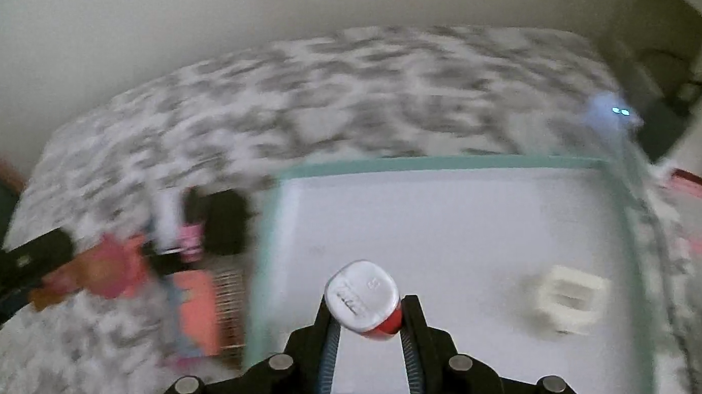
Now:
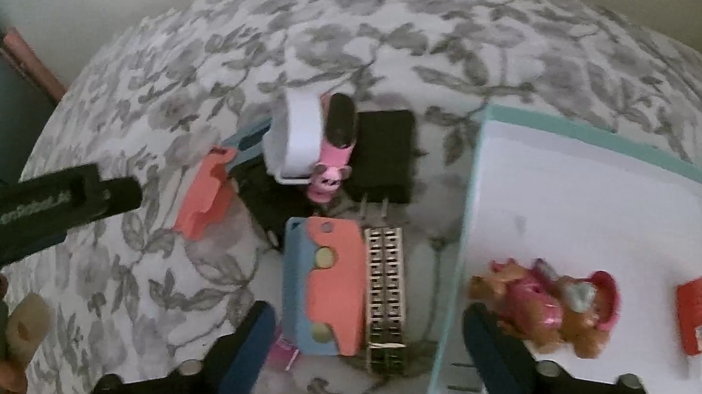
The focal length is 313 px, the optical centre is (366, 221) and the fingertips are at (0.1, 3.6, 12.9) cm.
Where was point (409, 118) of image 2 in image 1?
[236, 195]
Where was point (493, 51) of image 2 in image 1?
[314, 113]
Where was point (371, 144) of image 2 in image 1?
[214, 218]
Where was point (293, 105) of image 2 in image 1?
[163, 199]
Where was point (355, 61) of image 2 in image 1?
[216, 149]
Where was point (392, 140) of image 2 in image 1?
[228, 212]
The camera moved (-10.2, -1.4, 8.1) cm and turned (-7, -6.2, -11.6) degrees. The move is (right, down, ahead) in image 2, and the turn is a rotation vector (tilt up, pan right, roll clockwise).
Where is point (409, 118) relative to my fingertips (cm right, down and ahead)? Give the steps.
Match in image 1: (236, 195)
Lens distortion: too large to triangulate
Depth: about 17.7 cm
Right of the camera: about 2.5 cm
Down from the camera: about -6.1 cm
Offset = (right, down, depth) - fingertips = (2.5, -6.1, 17.7) - (0.1, 3.6, 12.9) = (2.4, -9.7, 4.8) cm
Between the fingers? no
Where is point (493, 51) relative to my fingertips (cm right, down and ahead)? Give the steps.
Match in image 1: (314, 113)
Lens distortion: too large to triangulate
Depth: about 21.4 cm
Right of the camera: about 10.5 cm
Down from the camera: about -14.0 cm
Offset = (right, down, depth) - fingertips = (10.5, -14.0, 21.4) - (0.1, 3.6, 12.9) = (10.4, -17.6, 8.5) cm
Between the fingers? no
